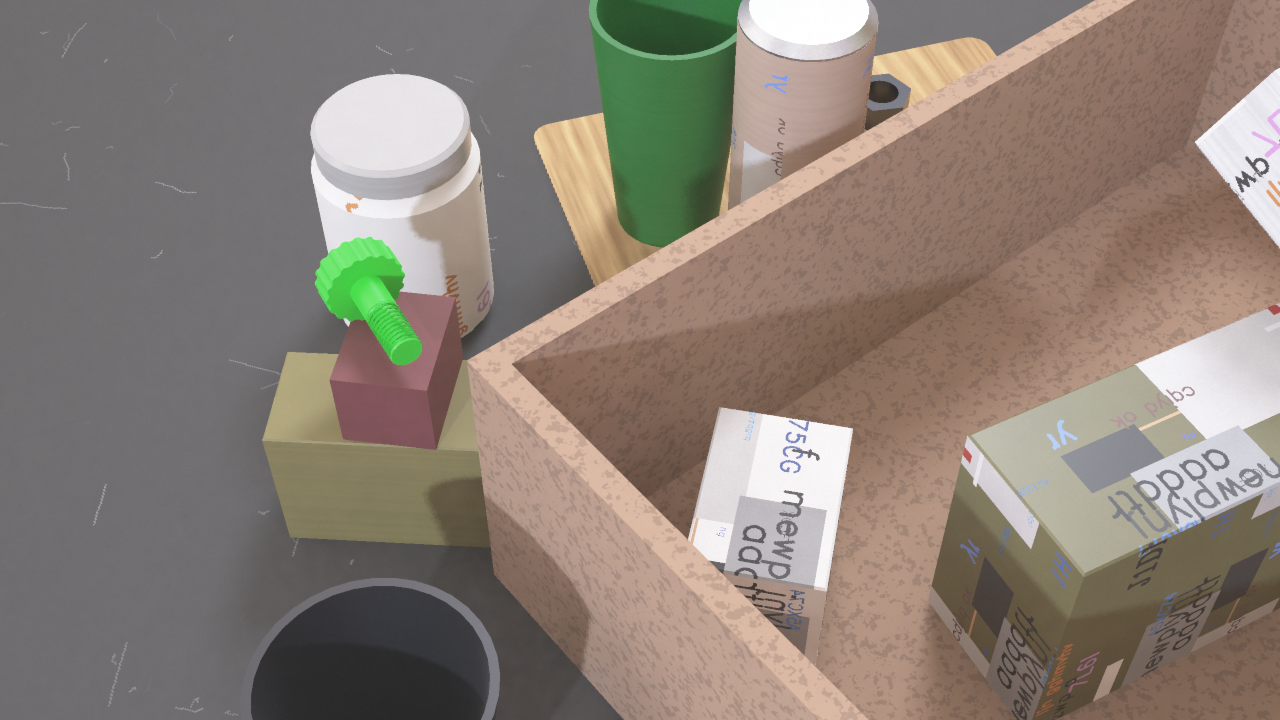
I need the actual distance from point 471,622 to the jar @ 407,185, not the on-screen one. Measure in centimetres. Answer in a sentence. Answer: The Euclidean distance from point 471,622 to the jar @ 407,185 measures 18.4 centimeters.
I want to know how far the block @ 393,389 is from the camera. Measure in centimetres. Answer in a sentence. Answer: Seen from the camera, the block @ 393,389 lies at a depth of 53.7 centimeters.
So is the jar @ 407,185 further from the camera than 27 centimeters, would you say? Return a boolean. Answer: true
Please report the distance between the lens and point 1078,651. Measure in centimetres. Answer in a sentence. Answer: Relative to the camera, point 1078,651 sits at a depth of 51.4 centimeters.
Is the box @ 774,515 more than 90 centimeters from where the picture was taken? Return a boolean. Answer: false
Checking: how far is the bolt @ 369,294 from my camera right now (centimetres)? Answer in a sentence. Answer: The scene depth at the bolt @ 369,294 is 53.7 centimeters.
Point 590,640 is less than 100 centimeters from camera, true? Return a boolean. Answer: true
